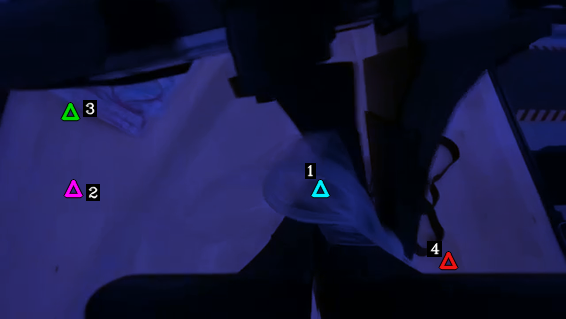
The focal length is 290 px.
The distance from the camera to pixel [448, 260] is 14.2 inches.
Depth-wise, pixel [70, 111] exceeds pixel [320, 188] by 10.5 inches.
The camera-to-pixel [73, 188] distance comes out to 12.6 inches.
